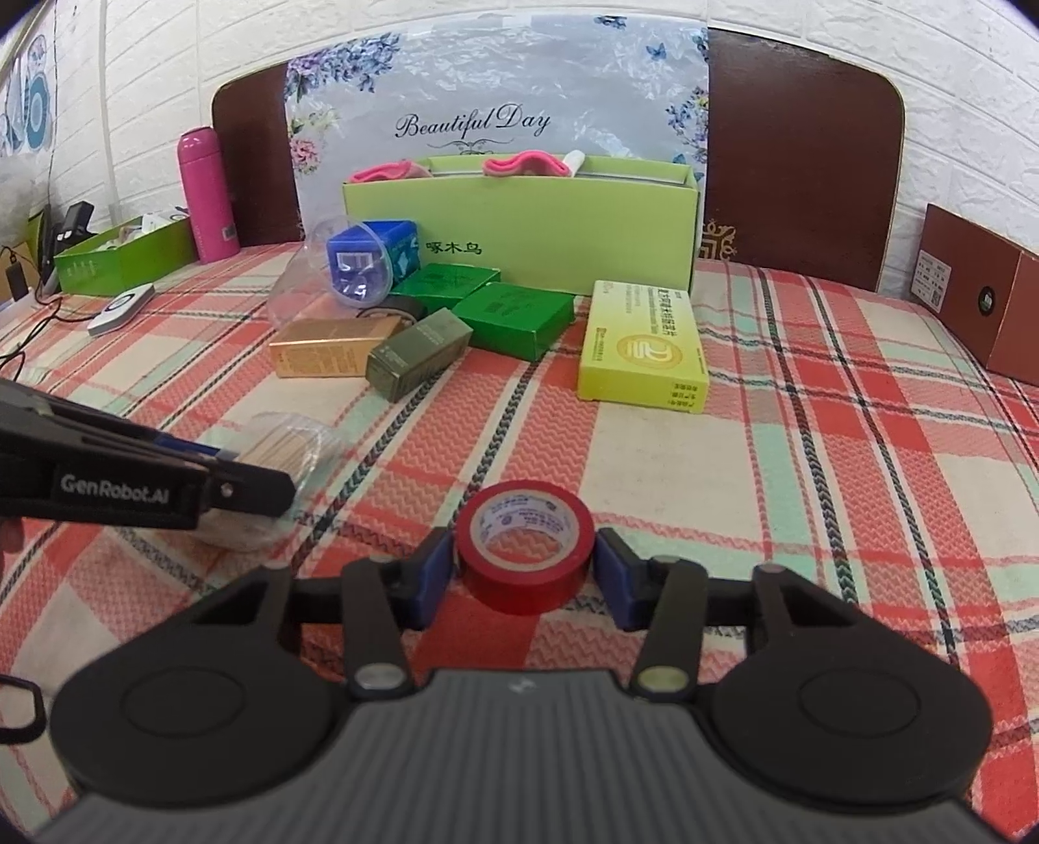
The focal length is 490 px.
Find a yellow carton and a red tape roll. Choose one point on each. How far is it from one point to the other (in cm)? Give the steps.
Yellow carton: at (643, 352), depth ~ 24.9 cm
Red tape roll: at (517, 587), depth ~ 13.4 cm
Difference in the image plane ~ 10.7 cm
Depth difference = 24.9 - 13.4 = 11.5 cm
Distance = sqrt(difference in the image plane**2 + depth difference**2) = sqrt(10.7**2 + 11.5**2) = 15.7 cm
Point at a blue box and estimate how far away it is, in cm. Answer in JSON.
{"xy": [351, 250], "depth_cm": 31.8}
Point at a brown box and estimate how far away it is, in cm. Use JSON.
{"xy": [308, 347], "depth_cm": 26.5}
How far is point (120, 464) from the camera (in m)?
0.086
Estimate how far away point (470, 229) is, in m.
0.344
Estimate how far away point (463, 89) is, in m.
0.416
